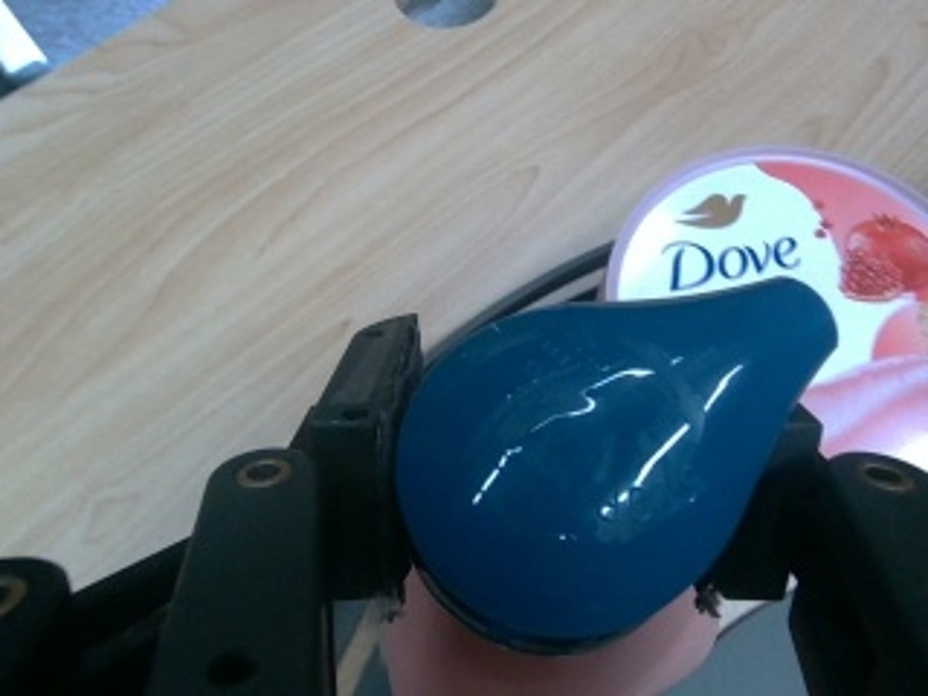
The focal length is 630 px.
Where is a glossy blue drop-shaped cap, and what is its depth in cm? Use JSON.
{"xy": [595, 419], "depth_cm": 7.4}
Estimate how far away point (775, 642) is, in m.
0.189
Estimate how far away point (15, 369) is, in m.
0.229
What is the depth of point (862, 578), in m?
0.060
